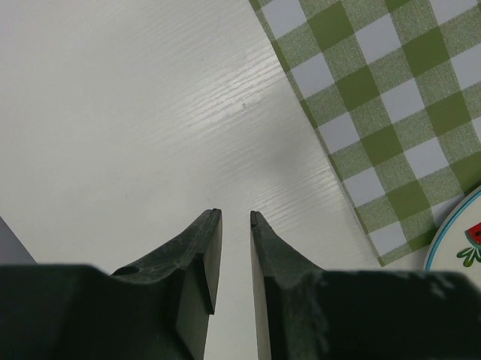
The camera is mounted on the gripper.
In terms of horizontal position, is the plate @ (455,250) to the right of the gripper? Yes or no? Yes
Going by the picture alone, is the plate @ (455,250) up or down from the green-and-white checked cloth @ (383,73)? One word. Down
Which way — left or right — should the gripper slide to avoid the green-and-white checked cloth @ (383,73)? Left
